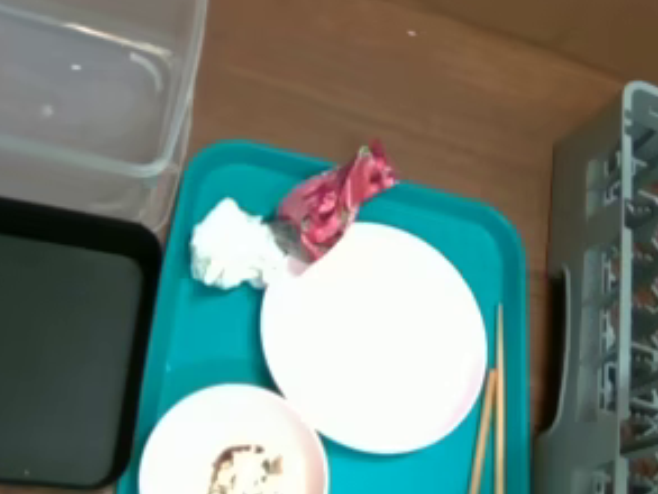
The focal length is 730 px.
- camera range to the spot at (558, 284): 65.8 centimeters.
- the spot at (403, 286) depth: 60.5 centimeters.
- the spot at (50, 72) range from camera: 59.0 centimeters.
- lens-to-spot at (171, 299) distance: 53.9 centimeters.
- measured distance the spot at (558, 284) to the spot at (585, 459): 18.1 centimeters.
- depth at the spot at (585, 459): 53.0 centimeters.
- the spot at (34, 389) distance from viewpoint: 49.0 centimeters.
